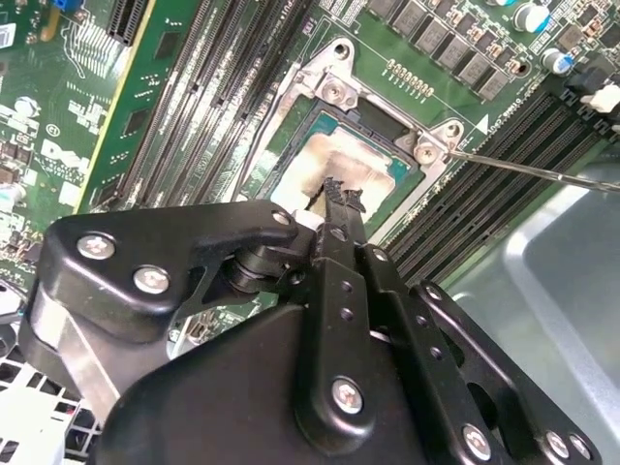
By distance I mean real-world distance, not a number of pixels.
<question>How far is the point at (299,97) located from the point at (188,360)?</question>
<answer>about 113 millimetres</answer>
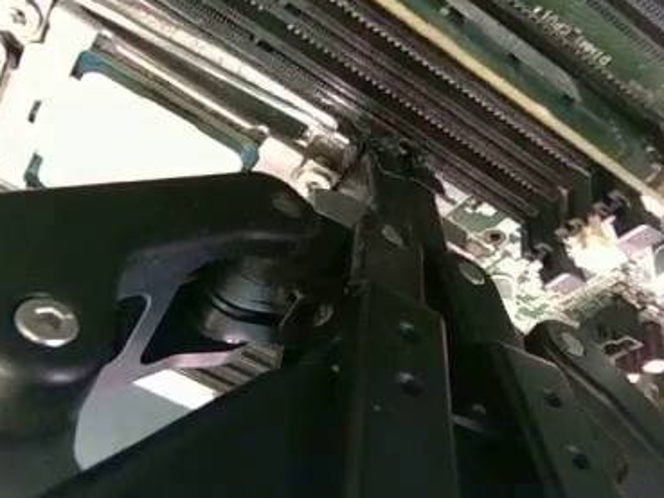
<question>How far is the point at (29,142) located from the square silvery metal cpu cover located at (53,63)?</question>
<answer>about 26 millimetres</answer>
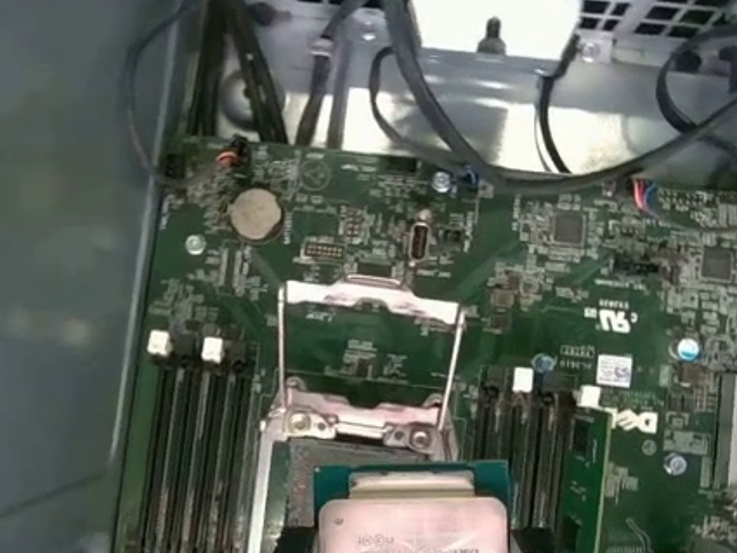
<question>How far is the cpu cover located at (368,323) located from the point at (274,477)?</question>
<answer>about 69 millimetres</answer>
